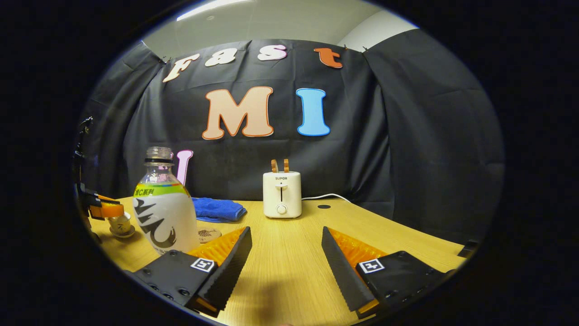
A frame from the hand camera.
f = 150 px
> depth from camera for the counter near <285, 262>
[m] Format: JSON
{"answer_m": 0.225}
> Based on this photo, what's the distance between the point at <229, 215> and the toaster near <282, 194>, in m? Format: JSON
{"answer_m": 0.197}
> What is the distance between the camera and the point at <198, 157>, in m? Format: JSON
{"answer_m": 0.701}
